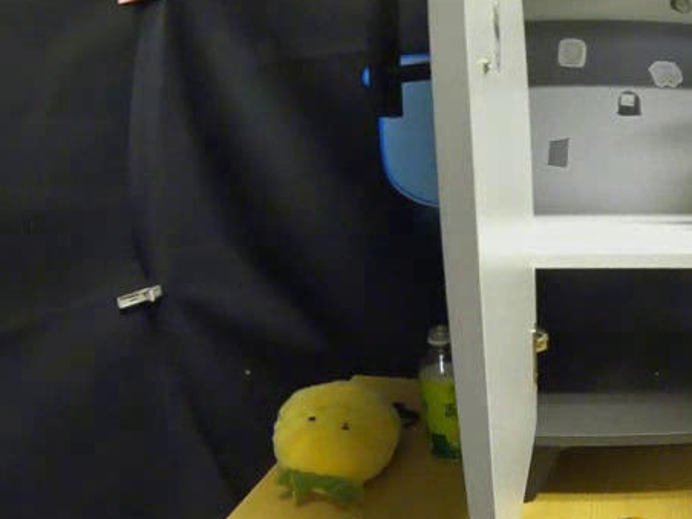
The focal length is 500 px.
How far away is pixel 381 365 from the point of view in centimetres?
88.5

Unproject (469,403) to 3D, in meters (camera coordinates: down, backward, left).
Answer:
(0.071, -0.198, -0.051)

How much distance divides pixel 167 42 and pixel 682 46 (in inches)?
37.54

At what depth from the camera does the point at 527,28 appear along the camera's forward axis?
607 millimetres

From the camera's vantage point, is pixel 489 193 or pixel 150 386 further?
pixel 150 386

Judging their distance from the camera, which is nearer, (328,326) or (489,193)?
(489,193)

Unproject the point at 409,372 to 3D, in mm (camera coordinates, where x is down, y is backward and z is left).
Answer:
(233, -863, -111)

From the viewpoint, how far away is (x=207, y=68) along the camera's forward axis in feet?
2.895

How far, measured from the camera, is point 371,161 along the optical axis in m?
0.800

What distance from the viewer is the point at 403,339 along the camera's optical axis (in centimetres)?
85.1

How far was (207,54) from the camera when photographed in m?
0.877

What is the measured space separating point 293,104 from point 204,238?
0.336 m

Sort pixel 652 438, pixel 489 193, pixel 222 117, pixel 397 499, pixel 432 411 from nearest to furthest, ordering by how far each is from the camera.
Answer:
pixel 489 193 → pixel 652 438 → pixel 397 499 → pixel 432 411 → pixel 222 117

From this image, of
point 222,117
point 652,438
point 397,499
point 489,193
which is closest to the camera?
point 489,193

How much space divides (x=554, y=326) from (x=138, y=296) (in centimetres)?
78.3

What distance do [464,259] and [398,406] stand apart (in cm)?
59.8

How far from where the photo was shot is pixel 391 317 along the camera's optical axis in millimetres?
851

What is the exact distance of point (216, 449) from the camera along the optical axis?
1020 mm

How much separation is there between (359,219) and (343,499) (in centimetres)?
51.2

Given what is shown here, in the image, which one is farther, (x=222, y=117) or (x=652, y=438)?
(x=222, y=117)

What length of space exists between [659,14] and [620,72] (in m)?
0.127

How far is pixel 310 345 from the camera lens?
937 mm

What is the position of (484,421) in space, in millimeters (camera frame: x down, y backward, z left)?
(81, -197, -58)
